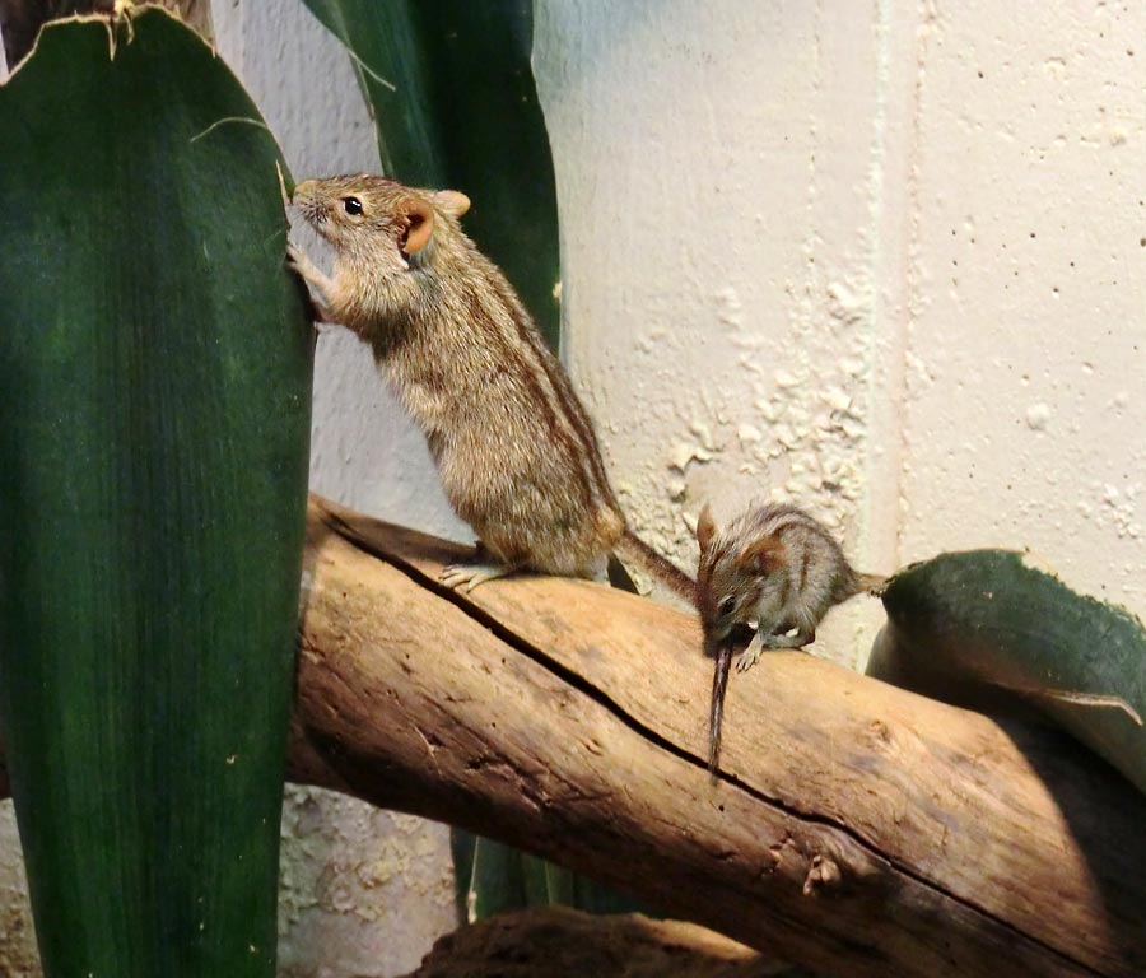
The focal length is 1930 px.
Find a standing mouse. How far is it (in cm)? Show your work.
Pixel: (473, 381)
Edges: (339, 178), (690, 599)
Size in the image = √((690 − 339)² + (599 − 178)²) = 548 px
Actual size ≈ 11.2 cm
Distance from the camera = focal length × actual size / size in the image = 1930 × 11.2 / 548 = 39.4 cm
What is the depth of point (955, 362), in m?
0.441
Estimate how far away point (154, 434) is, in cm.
32.0
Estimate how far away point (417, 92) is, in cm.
41.0
